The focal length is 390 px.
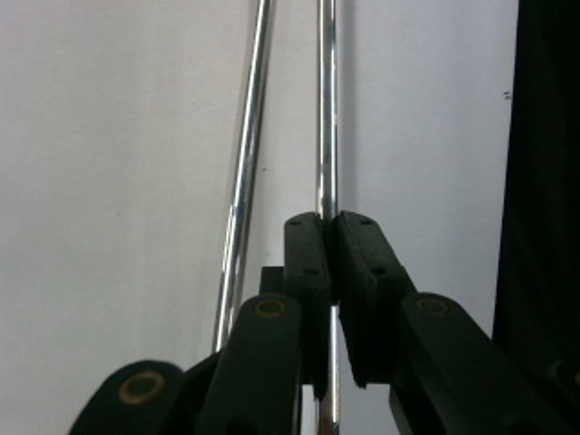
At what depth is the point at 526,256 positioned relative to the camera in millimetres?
149

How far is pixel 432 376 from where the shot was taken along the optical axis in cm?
5.6

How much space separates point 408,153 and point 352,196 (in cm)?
2.6

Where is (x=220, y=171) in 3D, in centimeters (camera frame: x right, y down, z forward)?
(-2.6, -1.7, 14.6)

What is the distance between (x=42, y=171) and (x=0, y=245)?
0.105 ft

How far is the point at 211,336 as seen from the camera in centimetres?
14.9

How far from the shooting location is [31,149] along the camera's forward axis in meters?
0.145

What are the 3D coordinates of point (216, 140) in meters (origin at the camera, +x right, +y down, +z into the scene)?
(-0.027, -0.028, 0.145)

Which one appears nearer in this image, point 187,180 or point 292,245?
point 292,245

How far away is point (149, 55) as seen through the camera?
0.143 meters

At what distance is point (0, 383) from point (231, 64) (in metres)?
0.148

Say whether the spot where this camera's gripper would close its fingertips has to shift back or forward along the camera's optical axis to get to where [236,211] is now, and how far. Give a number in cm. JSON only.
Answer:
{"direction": "forward", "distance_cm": 3.3}

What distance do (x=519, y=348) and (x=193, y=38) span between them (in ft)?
0.569

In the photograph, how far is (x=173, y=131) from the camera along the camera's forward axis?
145 millimetres

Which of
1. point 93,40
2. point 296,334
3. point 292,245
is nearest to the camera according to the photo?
point 296,334

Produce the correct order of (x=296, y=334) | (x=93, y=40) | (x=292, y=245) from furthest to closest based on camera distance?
(x=93, y=40), (x=292, y=245), (x=296, y=334)

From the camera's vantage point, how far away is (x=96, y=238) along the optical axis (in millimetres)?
147

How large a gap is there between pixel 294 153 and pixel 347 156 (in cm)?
1.9

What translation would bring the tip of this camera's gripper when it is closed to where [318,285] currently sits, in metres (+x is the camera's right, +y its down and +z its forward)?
(-0.006, 0.005, -0.038)

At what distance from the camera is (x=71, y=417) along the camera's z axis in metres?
0.151

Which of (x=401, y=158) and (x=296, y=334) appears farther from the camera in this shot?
(x=401, y=158)

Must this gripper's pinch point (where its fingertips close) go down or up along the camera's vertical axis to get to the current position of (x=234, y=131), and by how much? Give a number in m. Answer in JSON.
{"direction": "up", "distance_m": 0.039}

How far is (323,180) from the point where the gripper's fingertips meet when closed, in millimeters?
36

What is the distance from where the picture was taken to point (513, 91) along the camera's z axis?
0.145 metres

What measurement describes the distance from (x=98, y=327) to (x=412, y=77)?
150 millimetres

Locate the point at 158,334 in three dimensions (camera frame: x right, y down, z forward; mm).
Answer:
(-50, 44, 149)
